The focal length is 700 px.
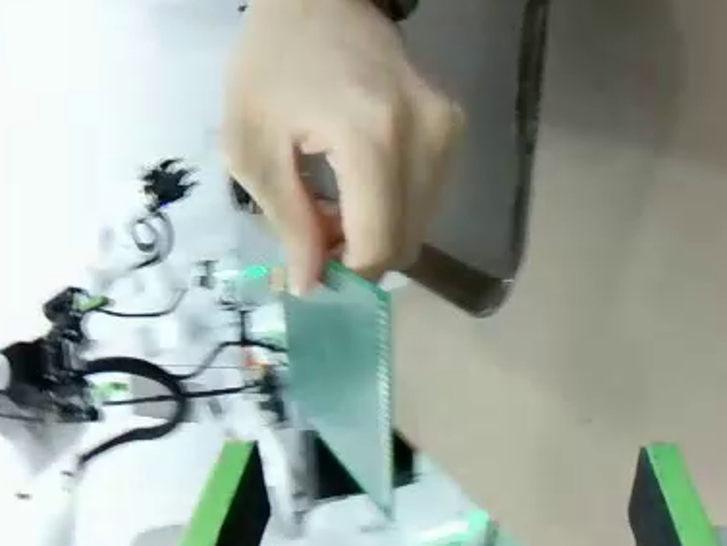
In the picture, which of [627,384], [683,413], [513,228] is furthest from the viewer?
[627,384]

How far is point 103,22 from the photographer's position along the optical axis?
2.88 meters

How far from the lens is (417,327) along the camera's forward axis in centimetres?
89.0

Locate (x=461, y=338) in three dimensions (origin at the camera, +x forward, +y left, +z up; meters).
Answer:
(0.780, -0.112, -0.075)

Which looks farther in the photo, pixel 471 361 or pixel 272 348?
pixel 272 348

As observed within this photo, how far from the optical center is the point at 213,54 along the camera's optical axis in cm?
312.7

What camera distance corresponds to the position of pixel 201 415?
3.33 metres

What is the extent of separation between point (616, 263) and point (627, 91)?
13.7 centimetres

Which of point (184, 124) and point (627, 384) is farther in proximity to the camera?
point (184, 124)

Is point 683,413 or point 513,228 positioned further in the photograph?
point 683,413

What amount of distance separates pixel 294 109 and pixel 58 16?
10.097 feet

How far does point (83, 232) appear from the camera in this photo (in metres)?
3.02

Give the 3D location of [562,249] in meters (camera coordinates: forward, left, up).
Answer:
(0.595, -0.176, 0.021)

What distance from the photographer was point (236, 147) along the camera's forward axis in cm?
27.5

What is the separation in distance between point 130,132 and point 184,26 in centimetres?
55.4

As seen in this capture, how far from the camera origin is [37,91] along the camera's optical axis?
2.82m

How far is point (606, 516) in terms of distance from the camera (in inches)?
21.74

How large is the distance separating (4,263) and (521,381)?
2.87 m

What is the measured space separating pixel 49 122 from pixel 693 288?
302.0 cm

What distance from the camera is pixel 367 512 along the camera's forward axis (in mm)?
1062

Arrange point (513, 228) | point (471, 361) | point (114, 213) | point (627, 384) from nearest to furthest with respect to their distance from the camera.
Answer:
point (513, 228), point (627, 384), point (471, 361), point (114, 213)

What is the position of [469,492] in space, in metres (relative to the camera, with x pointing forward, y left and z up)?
(0.789, -0.123, -0.263)

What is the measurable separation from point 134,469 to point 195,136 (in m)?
1.68
